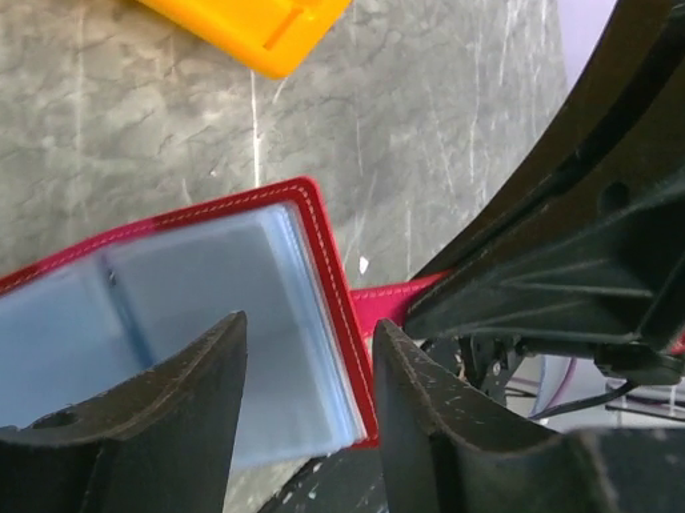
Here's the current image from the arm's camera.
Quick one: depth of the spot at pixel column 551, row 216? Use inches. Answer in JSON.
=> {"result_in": 5.9}
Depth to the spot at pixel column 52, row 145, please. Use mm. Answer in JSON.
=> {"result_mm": 166}
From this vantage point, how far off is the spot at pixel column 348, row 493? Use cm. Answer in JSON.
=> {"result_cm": 27.9}
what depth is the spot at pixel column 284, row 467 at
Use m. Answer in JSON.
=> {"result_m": 0.245}
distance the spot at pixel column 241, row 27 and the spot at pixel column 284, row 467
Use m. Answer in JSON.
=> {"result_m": 0.191}
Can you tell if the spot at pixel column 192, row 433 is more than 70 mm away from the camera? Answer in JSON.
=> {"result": true}
